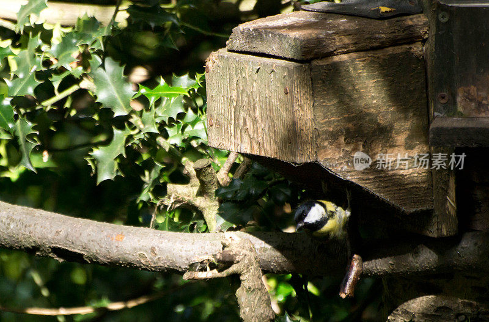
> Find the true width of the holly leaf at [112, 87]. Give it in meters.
0.045 meters
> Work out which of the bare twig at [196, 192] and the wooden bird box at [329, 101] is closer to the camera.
The wooden bird box
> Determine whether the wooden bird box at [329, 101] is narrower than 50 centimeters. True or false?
True
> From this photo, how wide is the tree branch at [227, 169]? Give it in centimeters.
1.1 centimeters
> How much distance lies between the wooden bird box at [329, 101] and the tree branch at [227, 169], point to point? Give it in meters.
0.316 meters
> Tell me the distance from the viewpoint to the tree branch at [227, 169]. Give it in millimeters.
943 millimeters
